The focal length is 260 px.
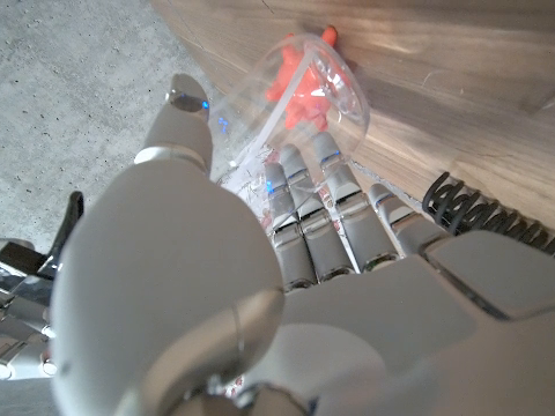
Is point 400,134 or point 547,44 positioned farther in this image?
point 400,134

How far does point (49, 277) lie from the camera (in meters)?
0.223

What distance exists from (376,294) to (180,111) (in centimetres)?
8.3

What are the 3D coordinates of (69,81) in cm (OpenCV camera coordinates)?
(-50.0, -28.0, 65.0)

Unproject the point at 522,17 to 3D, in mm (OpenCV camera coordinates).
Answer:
(90, -64, 93)

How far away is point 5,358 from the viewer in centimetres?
17.4

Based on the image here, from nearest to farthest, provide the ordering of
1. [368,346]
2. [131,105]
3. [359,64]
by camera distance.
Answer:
[368,346] → [359,64] → [131,105]

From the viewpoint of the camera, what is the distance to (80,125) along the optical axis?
703 millimetres

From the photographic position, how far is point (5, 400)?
1001mm

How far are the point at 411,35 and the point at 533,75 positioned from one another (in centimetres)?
5.8

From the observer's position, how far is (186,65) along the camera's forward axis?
76.1 centimetres

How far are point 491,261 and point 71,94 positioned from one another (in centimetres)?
86.7

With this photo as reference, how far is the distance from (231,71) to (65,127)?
0.494 m

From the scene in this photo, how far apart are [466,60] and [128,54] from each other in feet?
2.588

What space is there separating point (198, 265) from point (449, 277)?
0.062 meters

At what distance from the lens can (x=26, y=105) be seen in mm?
633

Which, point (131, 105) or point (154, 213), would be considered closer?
point (154, 213)

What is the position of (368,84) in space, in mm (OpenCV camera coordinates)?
(69, -85, 195)

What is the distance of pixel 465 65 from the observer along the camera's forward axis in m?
0.123

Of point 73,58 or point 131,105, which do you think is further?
point 131,105

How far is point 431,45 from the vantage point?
0.129m

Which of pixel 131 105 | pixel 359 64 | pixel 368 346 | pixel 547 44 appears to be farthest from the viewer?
pixel 131 105

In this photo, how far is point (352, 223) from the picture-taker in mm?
116
